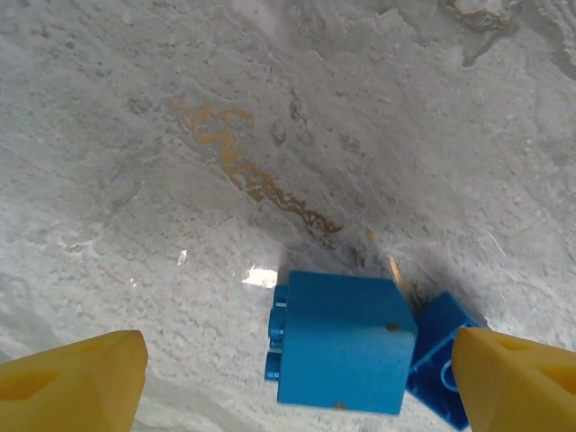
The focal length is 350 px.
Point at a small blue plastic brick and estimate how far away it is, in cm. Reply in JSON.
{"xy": [343, 332], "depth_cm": 10.1}
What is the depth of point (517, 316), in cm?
13.2
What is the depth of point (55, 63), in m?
0.11
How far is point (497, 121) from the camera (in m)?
0.11
